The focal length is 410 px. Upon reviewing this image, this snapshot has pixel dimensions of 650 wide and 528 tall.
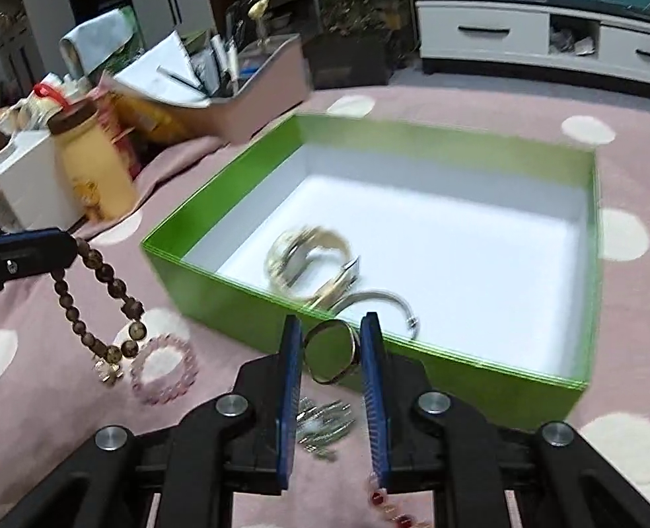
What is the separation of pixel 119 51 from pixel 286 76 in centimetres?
32.4

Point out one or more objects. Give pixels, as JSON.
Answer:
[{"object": "thin dark hoop", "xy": [332, 349]}, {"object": "pink bead bracelet", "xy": [163, 365]}, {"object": "green box", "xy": [220, 274]}]

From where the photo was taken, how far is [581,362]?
155 millimetres

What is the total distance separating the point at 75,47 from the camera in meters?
0.479

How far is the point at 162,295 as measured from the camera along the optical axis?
0.331 metres

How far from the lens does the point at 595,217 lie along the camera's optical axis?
0.209 m

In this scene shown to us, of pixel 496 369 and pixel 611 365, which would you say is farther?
pixel 611 365

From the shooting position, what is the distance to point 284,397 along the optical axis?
8.2 centimetres

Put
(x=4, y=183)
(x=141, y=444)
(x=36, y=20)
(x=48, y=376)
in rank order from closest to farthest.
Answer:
(x=141, y=444), (x=48, y=376), (x=4, y=183), (x=36, y=20)

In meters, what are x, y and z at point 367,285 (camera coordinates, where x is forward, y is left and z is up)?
(0.299, -0.031, -0.016)

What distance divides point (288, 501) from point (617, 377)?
0.210m

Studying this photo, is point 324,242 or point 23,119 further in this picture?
point 23,119

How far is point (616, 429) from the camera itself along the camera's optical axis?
178 millimetres

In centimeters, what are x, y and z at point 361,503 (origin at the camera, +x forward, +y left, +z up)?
(18.9, -1.9, -12.8)

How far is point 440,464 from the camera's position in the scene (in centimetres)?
6.4

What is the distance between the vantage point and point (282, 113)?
0.566 meters

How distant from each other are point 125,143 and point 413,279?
16.59 inches

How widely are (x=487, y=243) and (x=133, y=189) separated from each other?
39.3 cm
